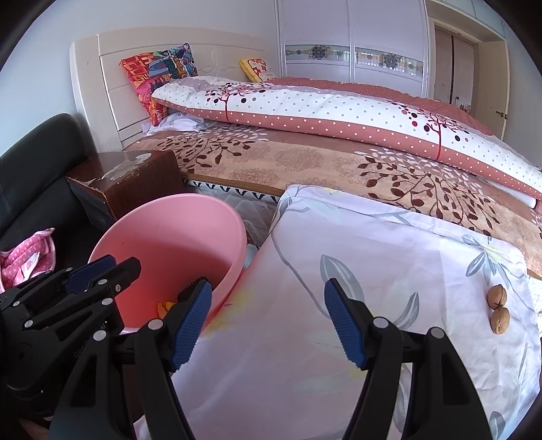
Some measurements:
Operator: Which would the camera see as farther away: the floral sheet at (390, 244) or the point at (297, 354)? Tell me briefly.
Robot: It would be the floral sheet at (390, 244).
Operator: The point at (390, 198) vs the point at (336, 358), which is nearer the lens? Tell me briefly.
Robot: The point at (336, 358) is nearer.
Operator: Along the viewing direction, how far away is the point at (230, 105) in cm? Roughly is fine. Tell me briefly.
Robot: It's about 53cm away.
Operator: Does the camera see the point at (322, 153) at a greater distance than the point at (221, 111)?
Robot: No.
